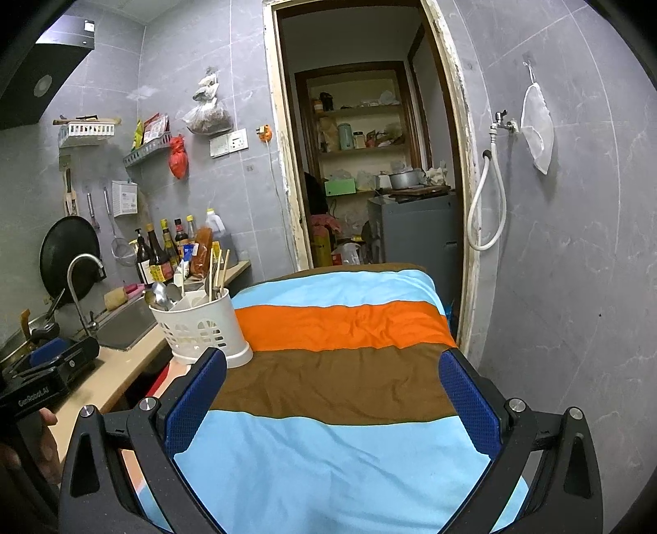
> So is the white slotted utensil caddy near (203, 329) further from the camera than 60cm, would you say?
No
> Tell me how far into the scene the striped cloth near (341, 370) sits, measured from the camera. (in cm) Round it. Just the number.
36
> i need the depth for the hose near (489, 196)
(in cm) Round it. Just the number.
83
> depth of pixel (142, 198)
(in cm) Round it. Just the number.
93
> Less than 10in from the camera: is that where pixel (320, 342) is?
No
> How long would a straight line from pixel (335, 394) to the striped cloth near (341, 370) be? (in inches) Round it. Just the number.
2
